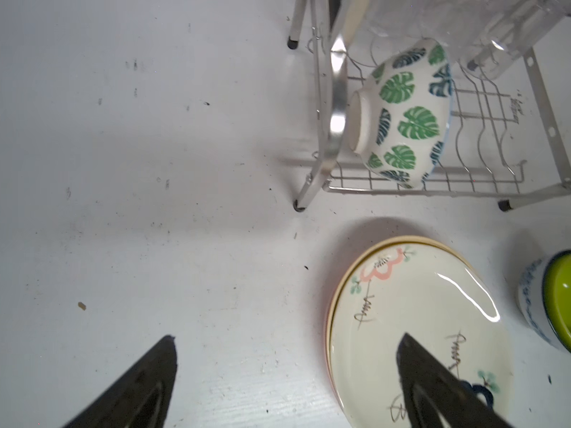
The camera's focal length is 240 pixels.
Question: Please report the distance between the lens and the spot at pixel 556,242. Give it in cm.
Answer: About 36.0 centimeters

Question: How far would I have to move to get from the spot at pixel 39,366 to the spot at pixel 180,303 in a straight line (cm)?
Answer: About 12.8 centimeters

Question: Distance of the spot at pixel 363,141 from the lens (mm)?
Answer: About 215 millimeters

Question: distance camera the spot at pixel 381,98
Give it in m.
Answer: About 0.192 meters

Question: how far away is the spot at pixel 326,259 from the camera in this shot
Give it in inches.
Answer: About 11.5 inches

